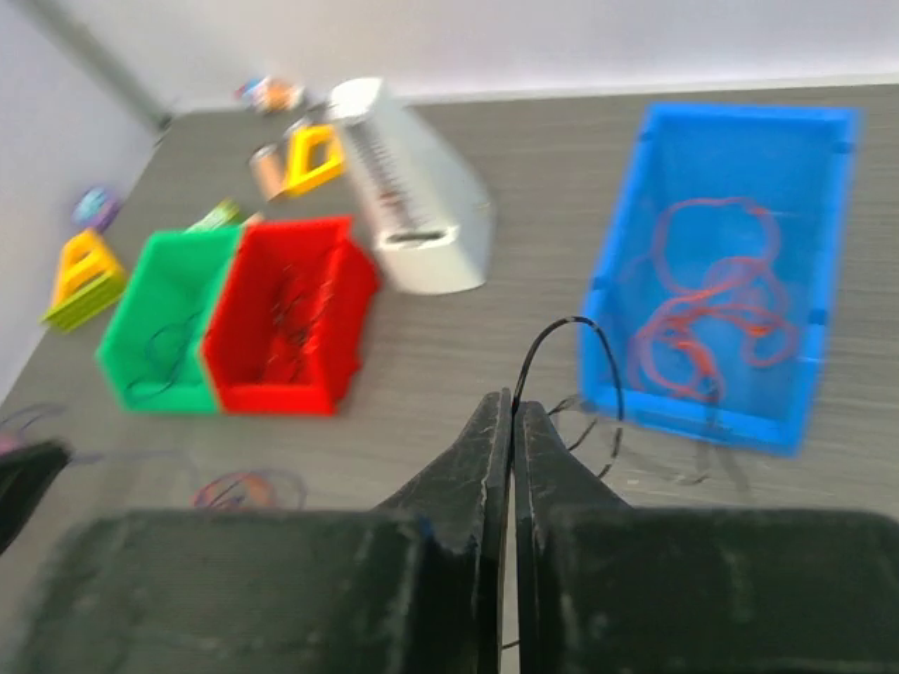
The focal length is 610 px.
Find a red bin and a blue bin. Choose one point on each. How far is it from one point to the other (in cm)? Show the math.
Red bin: pixel (303, 282), depth ≈ 63.6 cm
Blue bin: pixel (754, 155), depth ≈ 48.5 cm
Difference across the image ≈ 42.5 cm
Depth difference = 63.6 − 48.5 = 15.1 cm
Distance = √(difference across the image² + depth difference²) = √(42.5² + 15.1²) = 45.1 cm
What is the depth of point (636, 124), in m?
0.628
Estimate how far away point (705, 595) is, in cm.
3.2
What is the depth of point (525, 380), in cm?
53.0
